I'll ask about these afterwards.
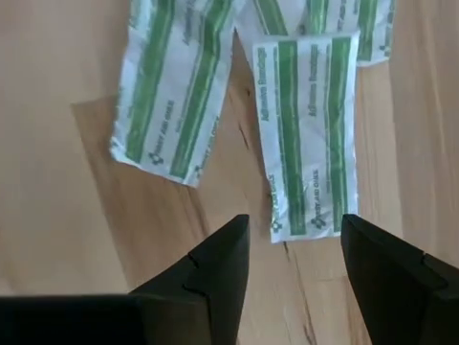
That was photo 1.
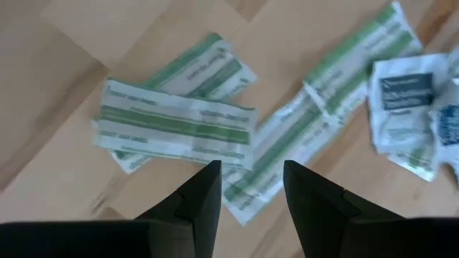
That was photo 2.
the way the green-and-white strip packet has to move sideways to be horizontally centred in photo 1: left.
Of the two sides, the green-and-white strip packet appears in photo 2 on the left.
